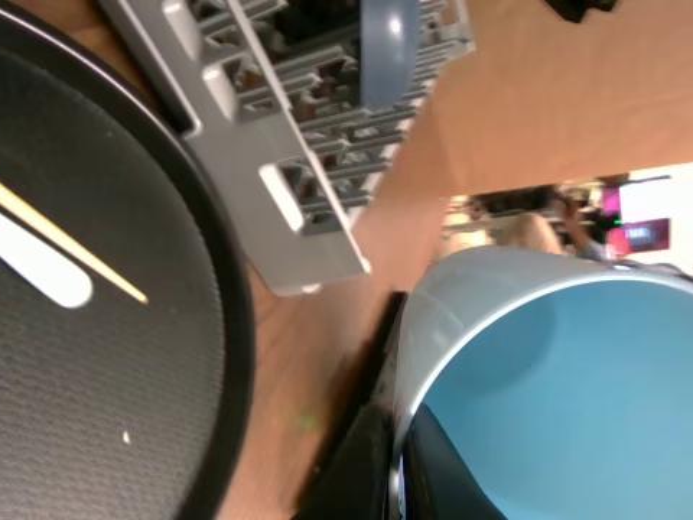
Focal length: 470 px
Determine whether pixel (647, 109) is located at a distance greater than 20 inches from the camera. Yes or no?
Yes.
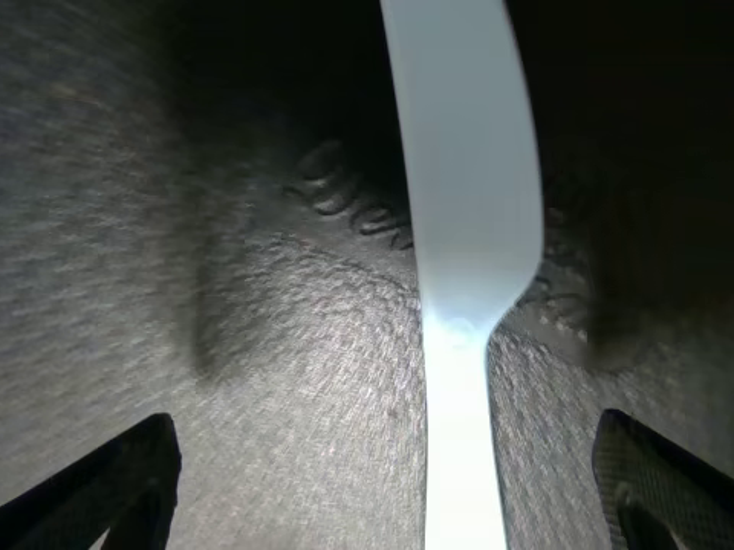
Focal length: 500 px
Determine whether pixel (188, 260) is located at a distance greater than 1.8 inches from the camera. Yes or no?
Yes.
